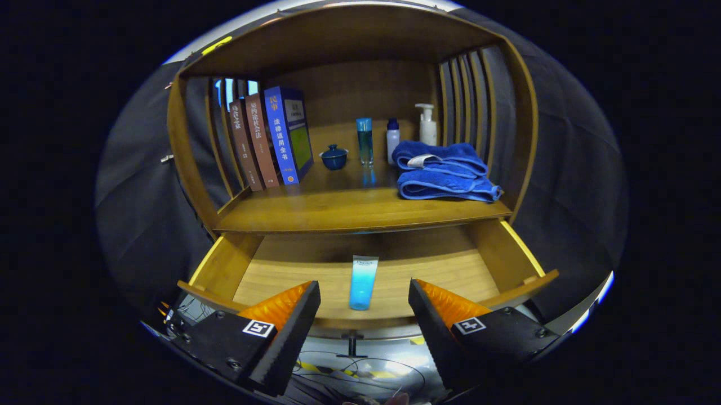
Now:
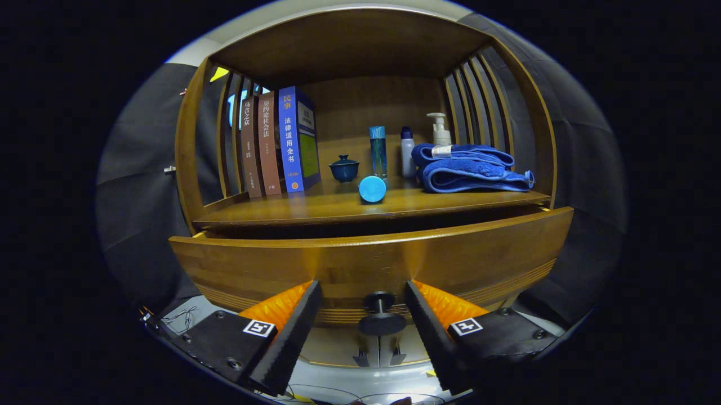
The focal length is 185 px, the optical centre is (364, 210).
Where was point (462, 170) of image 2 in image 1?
[430, 183]
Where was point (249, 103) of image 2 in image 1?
[237, 107]
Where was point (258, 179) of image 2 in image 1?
[257, 175]
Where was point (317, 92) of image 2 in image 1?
[305, 80]
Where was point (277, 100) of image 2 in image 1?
[264, 102]
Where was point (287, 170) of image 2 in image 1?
[282, 166]
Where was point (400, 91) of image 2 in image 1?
[390, 76]
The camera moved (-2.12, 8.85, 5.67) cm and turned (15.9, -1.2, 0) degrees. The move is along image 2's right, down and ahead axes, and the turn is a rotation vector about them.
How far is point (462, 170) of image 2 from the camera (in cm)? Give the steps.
In image 1: (430, 183)
Lens distortion: too large to triangulate
Estimated depth ≈ 21.8 cm
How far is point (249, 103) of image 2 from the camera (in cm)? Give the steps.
In image 1: (237, 107)
Lens distortion: too large to triangulate
Estimated depth ≈ 27.5 cm
